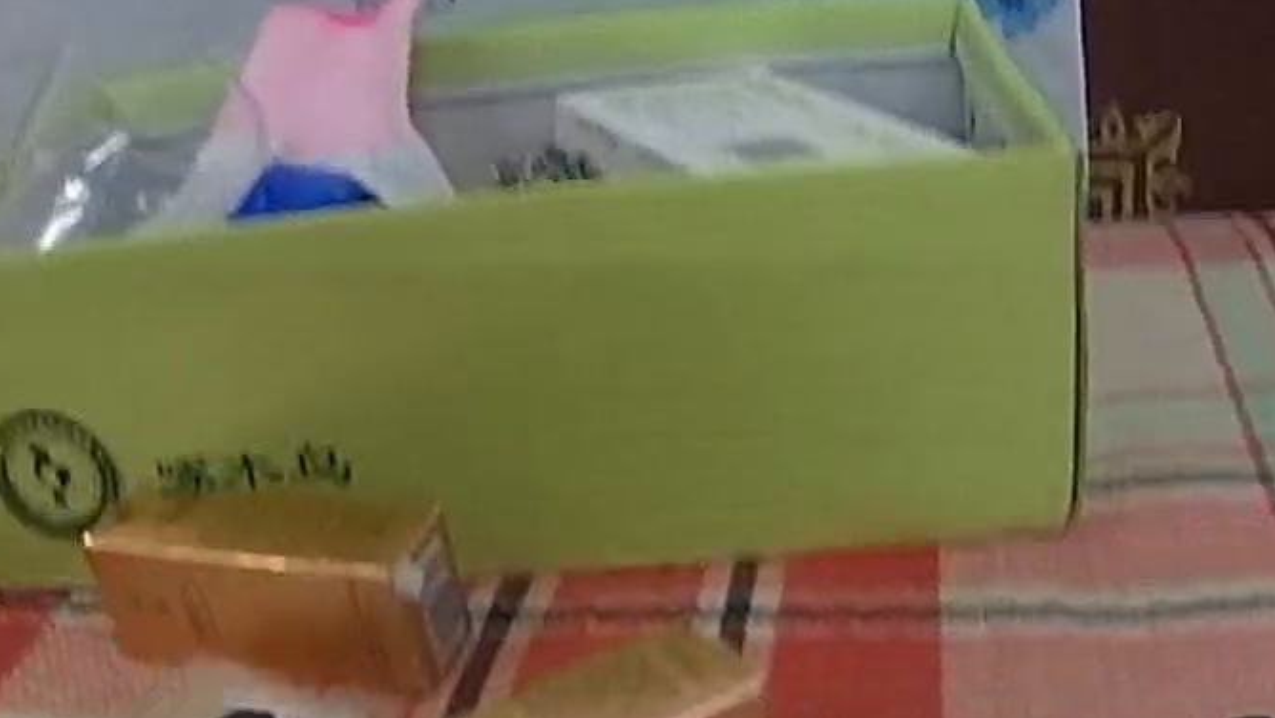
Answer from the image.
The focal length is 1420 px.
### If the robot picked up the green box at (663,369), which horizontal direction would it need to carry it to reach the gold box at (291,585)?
Left

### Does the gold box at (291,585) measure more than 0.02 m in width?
Yes

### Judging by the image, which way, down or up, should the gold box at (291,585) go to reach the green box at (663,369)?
Up

